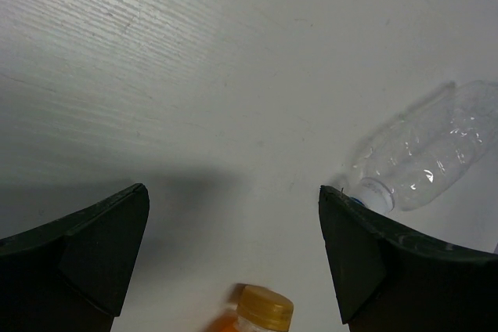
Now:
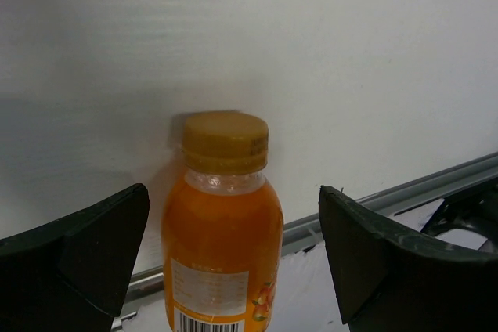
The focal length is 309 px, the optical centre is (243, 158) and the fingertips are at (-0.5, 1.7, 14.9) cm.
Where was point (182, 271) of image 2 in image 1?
out of view
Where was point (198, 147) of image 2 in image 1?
[250, 303]
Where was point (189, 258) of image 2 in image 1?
out of view
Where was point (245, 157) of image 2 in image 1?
[277, 320]
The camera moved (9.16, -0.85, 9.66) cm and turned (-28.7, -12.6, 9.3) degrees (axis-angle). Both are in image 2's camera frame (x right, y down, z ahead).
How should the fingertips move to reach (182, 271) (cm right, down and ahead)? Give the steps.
In image 1: out of view, so can't triangulate
Estimated depth ~ 14.3 cm
Right of the camera = (x - centre x) * depth / focal length = (182 - 243) * 14.3 / 309 = -2.8 cm
Down from the camera = (y - centre y) * depth / focal length = (271 - 158) * 14.3 / 309 = 5.2 cm
Offset = (right, down, depth) - fingertips = (-2.8, 5.2, 14.3) - (-0.5, 1.7, 14.9) = (-2.3, 3.5, -0.6) cm
If I closed now, would that point be between the fingertips? maybe
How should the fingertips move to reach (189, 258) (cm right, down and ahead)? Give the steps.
In image 1: out of view, so can't triangulate
Estimated depth ~ 13.8 cm
Right of the camera = (x - centre x) * depth / focal length = (189 - 243) * 13.8 / 309 = -2.4 cm
Down from the camera = (y - centre y) * depth / focal length = (258 - 158) * 13.8 / 309 = 4.5 cm
Offset = (right, down, depth) - fingertips = (-2.4, 4.5, 13.8) - (-0.5, 1.7, 14.9) = (-1.9, 2.8, -1.1) cm
If I closed now, would that point be between the fingertips? maybe
